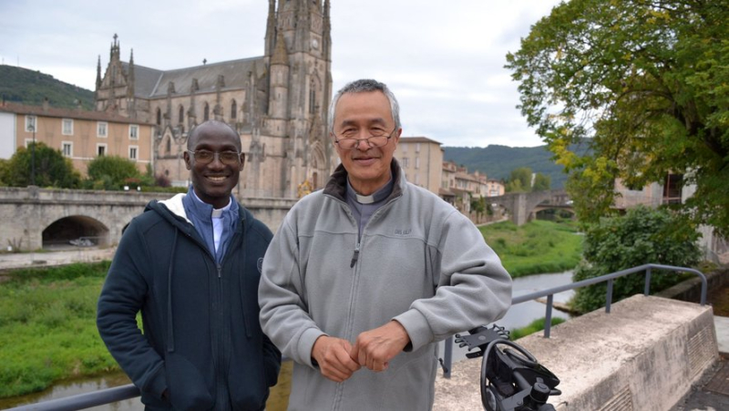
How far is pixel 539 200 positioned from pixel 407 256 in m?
61.3

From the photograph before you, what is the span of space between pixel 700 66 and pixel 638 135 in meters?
2.82

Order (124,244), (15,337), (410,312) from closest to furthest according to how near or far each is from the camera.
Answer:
(410,312), (124,244), (15,337)

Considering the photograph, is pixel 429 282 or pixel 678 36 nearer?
pixel 429 282

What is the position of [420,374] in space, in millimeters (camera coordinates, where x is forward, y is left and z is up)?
(1941, -205, -617)

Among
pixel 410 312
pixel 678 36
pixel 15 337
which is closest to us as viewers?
pixel 410 312

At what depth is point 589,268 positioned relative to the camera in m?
15.1

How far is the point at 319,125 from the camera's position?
51.7 m

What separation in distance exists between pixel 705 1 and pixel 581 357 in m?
6.48

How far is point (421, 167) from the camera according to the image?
66.4 m

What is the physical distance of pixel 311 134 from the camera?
51094 mm

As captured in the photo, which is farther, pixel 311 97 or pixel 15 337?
pixel 311 97

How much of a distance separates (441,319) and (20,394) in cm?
1530

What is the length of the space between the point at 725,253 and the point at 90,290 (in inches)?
973

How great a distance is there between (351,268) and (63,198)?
3229 centimetres

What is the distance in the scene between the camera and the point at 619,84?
888 cm

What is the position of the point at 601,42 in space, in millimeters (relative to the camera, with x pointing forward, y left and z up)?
(8234, -3687, 2534)

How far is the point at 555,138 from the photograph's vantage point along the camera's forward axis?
8.98 m

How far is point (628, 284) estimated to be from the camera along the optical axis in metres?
13.5

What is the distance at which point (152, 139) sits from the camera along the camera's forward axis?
50.1 m

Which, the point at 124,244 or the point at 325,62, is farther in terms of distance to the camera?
the point at 325,62

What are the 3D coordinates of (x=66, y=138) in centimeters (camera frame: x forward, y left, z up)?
(4456, 2501, 559)

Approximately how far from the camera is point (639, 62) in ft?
25.8
